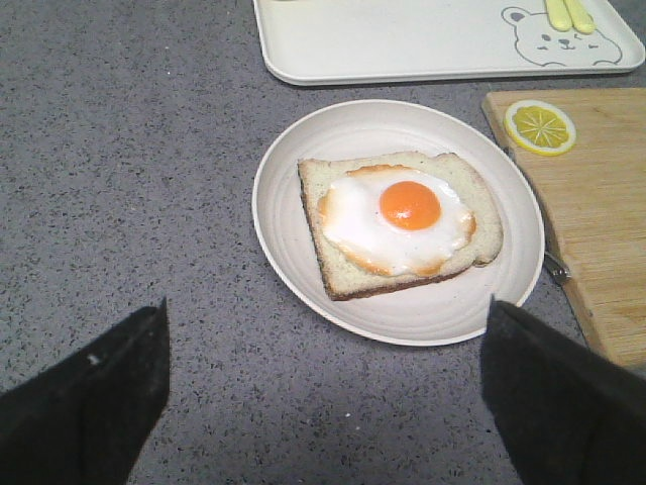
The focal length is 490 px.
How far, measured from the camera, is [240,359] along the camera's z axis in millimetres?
291

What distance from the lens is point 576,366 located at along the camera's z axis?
7.8cm

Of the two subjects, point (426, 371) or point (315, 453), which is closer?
point (315, 453)

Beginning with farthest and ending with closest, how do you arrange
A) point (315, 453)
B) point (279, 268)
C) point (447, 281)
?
point (447, 281) > point (279, 268) > point (315, 453)

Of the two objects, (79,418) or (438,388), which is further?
(438,388)

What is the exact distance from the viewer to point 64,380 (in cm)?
7.3

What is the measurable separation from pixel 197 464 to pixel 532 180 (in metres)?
0.30

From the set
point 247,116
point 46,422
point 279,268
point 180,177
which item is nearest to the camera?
point 46,422

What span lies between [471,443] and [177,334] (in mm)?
179

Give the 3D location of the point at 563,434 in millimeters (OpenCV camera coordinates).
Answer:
(38, 34, 79)

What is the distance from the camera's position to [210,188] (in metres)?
0.35

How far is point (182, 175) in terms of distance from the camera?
358 millimetres

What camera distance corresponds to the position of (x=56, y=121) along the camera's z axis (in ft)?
1.22

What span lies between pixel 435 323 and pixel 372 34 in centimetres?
28.8

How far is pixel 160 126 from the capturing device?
0.38 meters

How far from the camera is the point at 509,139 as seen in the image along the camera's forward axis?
0.39 m

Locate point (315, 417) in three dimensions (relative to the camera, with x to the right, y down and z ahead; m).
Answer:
(-0.005, 0.110, 0.277)

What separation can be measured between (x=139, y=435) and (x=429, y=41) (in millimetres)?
456

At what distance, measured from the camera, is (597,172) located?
390mm

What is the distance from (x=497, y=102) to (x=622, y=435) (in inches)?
15.25

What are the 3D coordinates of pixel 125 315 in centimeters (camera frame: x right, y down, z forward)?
(-11.8, 5.7, 29.7)

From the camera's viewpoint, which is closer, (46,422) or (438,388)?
(46,422)

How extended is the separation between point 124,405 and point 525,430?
6.9 centimetres
